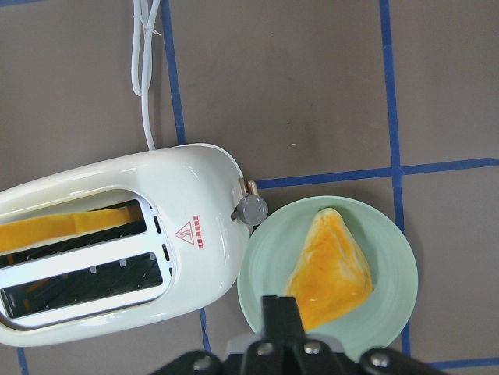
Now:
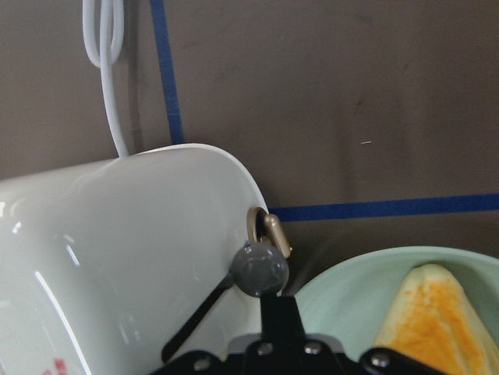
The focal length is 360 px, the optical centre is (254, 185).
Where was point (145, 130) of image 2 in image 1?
[163, 134]
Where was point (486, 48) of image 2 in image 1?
[349, 98]
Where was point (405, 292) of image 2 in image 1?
[315, 221]
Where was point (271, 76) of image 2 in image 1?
[242, 106]
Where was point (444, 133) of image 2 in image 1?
[332, 139]
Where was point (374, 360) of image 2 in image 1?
on the gripper
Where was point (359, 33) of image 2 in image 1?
[289, 86]
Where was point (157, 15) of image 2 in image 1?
[173, 67]
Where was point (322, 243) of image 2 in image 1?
[270, 201]
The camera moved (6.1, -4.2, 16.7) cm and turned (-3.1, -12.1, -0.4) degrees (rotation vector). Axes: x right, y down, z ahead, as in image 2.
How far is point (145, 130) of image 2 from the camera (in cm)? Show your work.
Match in image 1: (163, 134)
Lens distortion: small
Corrected for the turn = (163, 134) rotated by (3.1, 12.1, 0.4) degrees = (241, 115)
Parallax in x = 241 − 145 = 96 px
Pixels from centre = 241 − 254 = -13 px
Depth = (focal length × move right − pixels from centre × move ahead) / parallax = (360 × 6.1 − (-13) × 16.7) / 96 = (2196 − (-217.1)) / 96 = 2413.1 / 96 = 25.1 cm
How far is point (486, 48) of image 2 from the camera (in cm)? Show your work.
Match in image 1: (349, 98)
Lens distortion: small
Corrected for the turn = (349, 98) rotated by (3.1, 12.1, 0.4) degrees = (440, 70)
Parallax in x = 440 − 486 = -46 px
Pixels from centre = 440 − 254 = 186 px
Depth = (focal length × move right − pixels from centre × move ahead) / parallax = (360 × 6.1 − 186 × 16.7) / (-46) = (2196 − 3106.2) / (-46) = -910.2 / (-46) = 19.8 cm
